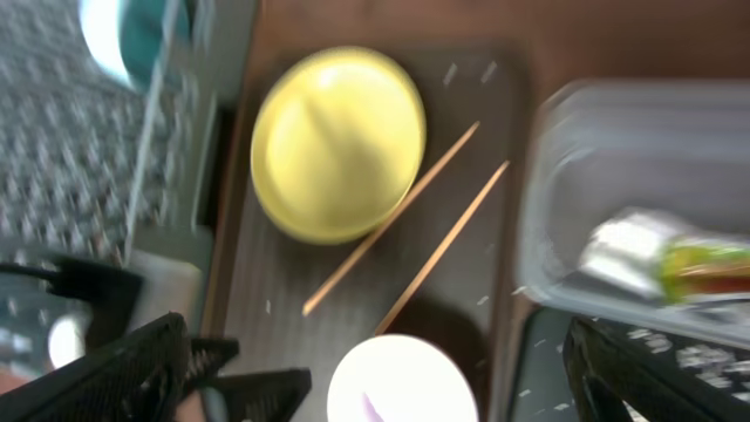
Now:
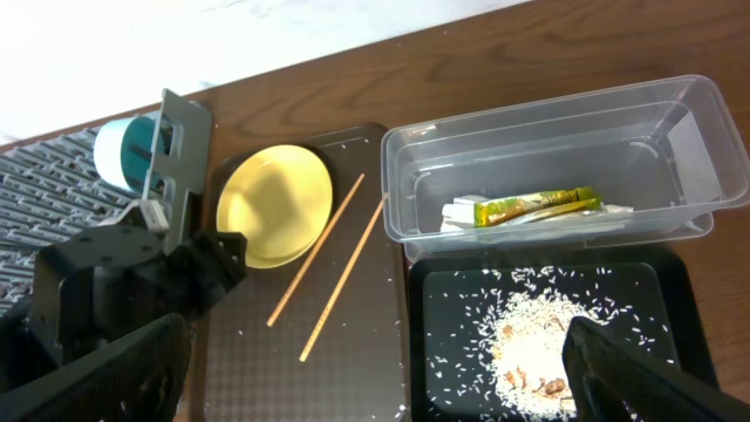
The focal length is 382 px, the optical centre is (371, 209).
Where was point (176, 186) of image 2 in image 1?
[199, 90]
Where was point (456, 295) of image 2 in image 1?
hidden
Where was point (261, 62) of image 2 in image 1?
out of view
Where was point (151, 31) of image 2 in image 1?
out of view
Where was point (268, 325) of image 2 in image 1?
[304, 311]
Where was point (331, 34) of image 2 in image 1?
out of view
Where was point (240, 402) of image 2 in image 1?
hidden
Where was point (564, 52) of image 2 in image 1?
out of view
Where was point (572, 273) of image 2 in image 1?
out of view
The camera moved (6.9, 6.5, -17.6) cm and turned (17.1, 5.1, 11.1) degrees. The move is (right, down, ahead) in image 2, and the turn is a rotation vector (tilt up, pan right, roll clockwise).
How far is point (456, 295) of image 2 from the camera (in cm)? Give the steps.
Same point in image 1: hidden, so can't triangulate
Estimated depth ≈ 44.5 cm
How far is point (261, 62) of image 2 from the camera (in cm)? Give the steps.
Same point in image 1: out of view, so can't triangulate
Estimated depth ≈ 64.4 cm
